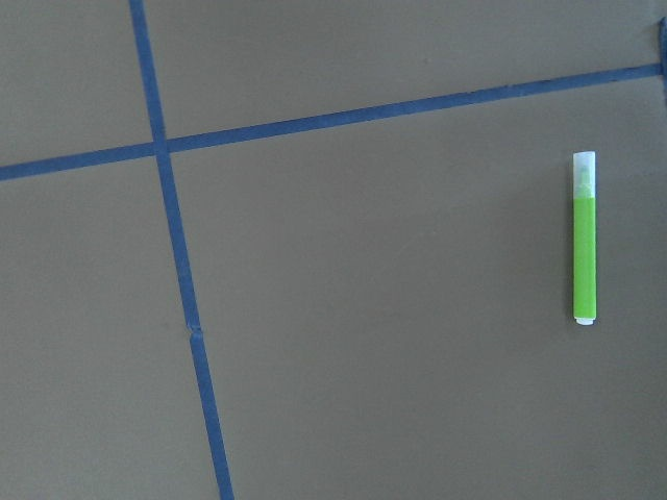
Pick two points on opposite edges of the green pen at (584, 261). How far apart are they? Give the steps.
True span ≈ 13.5 cm
Edges: (584, 152), (584, 325)
Apparent span = 325 - 152 = 173 px
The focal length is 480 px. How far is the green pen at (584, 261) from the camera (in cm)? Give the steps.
Depth = focal length × true span / apparent span = 480 × 13.5 / 173 = 37.5 cm
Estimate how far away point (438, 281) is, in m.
0.374
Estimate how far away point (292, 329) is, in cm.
36.4
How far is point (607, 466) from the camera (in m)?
0.389
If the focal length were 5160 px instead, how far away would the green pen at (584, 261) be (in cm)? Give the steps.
Depth = focal length × true span / apparent span = 5160 × 13.5 / 173 = 402.7 cm
